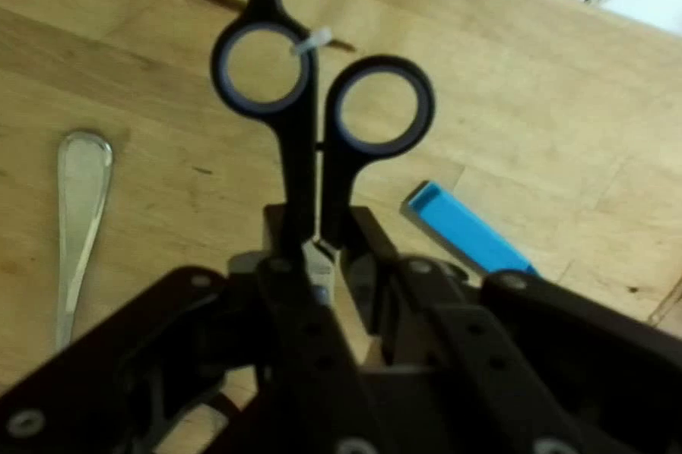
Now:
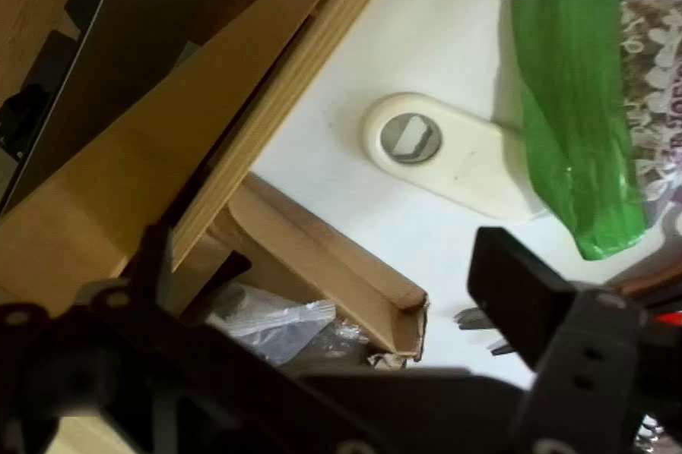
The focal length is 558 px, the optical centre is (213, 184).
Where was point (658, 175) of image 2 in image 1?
out of view
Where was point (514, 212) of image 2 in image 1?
out of view
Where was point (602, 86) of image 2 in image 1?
out of view
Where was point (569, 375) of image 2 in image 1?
on the gripper
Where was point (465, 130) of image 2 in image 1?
out of view
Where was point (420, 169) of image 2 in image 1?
out of view
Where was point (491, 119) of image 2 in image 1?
out of view
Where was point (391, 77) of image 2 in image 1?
out of view
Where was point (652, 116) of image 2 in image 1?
out of view
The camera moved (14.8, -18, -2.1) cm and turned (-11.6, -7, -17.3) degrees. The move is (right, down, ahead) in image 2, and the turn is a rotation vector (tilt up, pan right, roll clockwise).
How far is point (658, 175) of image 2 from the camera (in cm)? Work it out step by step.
In image 1: out of view, so can't triangulate
Depth by eye ≈ 22.6 cm
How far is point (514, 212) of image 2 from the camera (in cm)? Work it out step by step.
In image 1: out of view, so can't triangulate
Depth by eye ≈ 29.3 cm
